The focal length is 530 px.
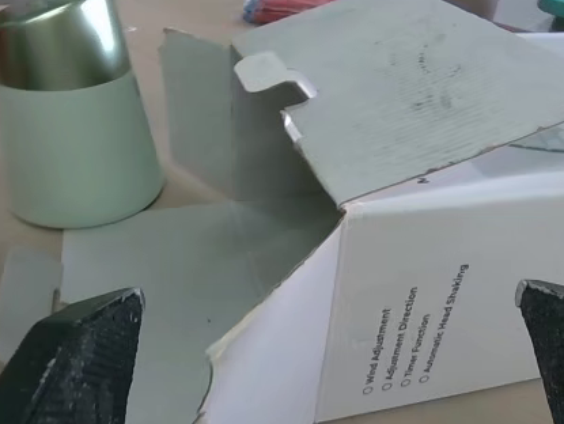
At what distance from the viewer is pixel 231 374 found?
10.1 centimetres

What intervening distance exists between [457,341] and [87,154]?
0.179m

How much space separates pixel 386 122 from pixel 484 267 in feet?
0.164

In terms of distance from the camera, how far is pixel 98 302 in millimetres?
87

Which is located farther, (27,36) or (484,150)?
(27,36)

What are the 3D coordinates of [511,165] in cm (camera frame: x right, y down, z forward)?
(6.3, -1.3, 14.5)

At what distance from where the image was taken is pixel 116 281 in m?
0.228

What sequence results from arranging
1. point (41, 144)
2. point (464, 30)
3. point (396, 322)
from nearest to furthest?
1. point (396, 322)
2. point (464, 30)
3. point (41, 144)

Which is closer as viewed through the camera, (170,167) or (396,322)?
(396,322)

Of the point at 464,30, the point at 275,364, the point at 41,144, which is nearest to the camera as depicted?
the point at 275,364

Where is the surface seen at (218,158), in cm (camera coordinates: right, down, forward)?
(-3.4, -2.8, 29.0)

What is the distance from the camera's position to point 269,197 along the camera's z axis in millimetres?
287

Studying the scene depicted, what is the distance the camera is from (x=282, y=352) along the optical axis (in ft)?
0.398

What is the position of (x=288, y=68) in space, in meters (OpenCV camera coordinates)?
(0.003, -0.053, 0.201)

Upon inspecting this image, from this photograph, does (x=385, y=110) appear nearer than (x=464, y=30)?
Yes

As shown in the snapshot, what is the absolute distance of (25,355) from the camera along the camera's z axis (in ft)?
0.223

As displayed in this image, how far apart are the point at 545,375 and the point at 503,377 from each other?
104 millimetres

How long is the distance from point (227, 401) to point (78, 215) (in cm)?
17.8

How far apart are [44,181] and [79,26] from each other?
0.232 feet

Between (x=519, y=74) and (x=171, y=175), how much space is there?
0.201 metres

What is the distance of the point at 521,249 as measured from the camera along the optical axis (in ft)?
0.497

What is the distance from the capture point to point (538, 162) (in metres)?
0.149

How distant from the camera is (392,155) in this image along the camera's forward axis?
141 millimetres
